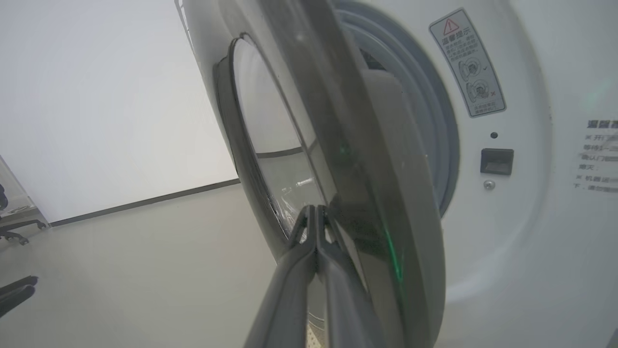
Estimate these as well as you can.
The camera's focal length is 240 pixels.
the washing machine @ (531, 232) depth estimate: 0.196 m.
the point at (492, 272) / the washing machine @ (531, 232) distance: 0.062 m.
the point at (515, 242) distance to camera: 0.210 m.
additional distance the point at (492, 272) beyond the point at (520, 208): 0.037 m.
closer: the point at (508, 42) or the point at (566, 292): The point at (508, 42).
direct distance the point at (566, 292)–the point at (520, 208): 0.077 m.
